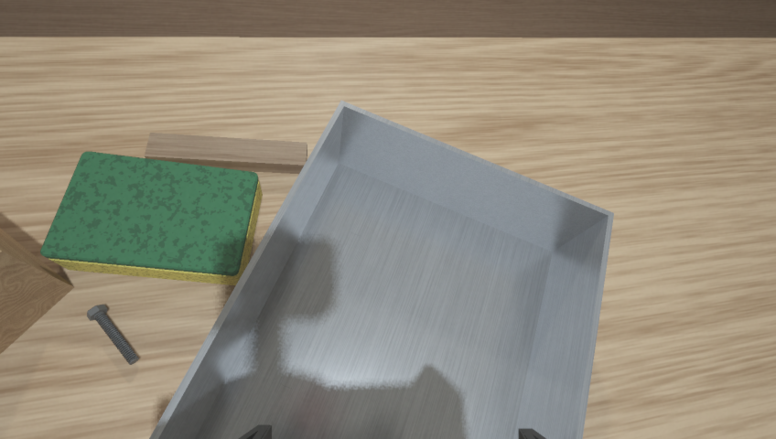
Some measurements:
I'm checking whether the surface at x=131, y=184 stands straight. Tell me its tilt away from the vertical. 90 degrees
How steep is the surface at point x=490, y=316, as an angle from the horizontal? 0 degrees
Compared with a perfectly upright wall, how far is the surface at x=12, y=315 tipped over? 0 degrees
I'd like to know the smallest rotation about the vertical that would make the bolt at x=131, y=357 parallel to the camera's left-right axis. 45 degrees
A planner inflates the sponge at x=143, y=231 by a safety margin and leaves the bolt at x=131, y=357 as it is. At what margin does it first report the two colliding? 2 cm
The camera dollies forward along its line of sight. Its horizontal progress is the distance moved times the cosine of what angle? 64 degrees
